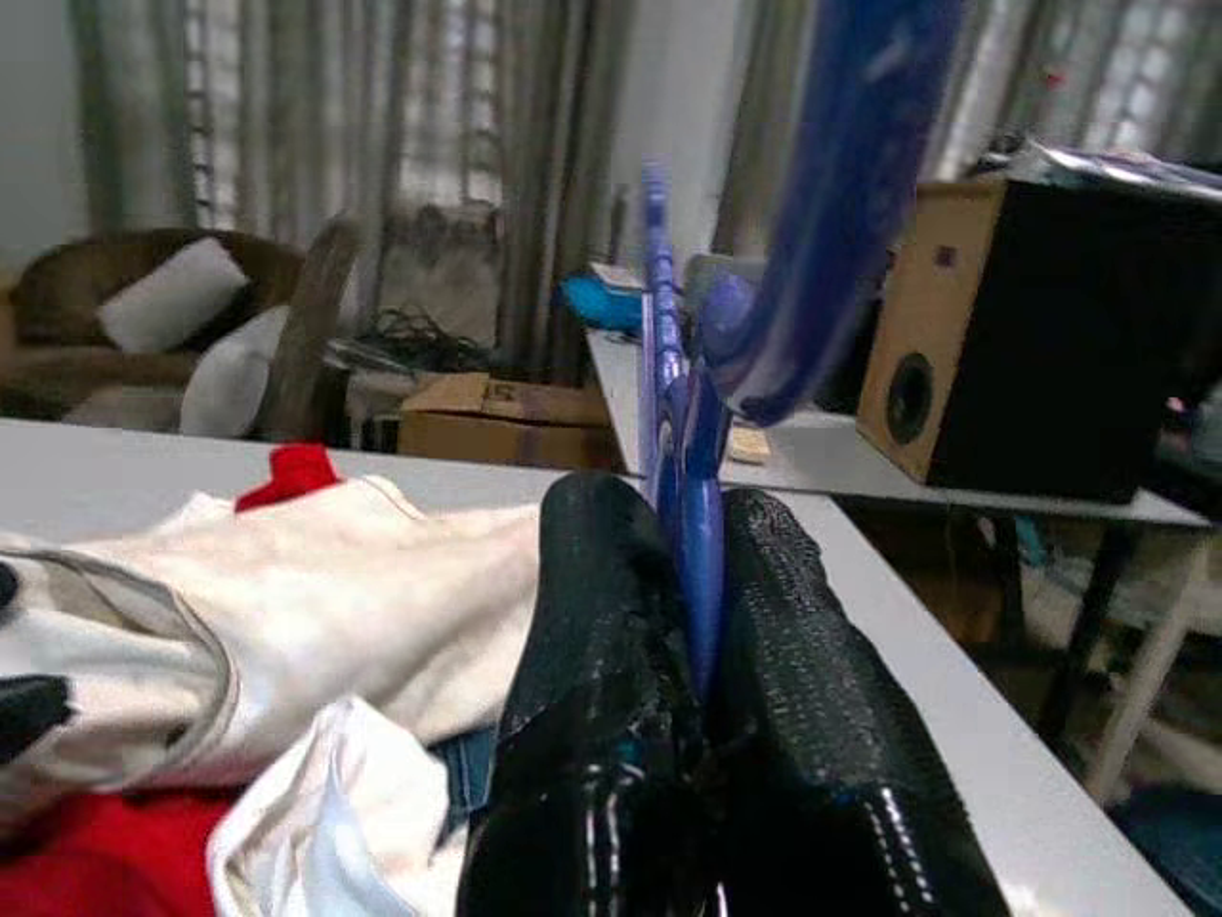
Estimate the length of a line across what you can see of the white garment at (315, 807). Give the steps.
Physical size ≈ 6.4 cm
Edge pixels: (235, 807), (445, 807)
Size in the image = 445 − 235 = 210 px
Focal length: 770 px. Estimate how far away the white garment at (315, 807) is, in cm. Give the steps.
Distance = focal length × physical size / size in the image = 770 × 6.4 / 210 = 23.5 cm
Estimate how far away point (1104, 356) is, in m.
0.864
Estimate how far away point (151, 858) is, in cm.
22.2
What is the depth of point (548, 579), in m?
0.075
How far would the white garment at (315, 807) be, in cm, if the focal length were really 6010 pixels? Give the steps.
Distance = focal length × physical size / size in the image = 6010 × 6.4 / 210 = 183.2 cm
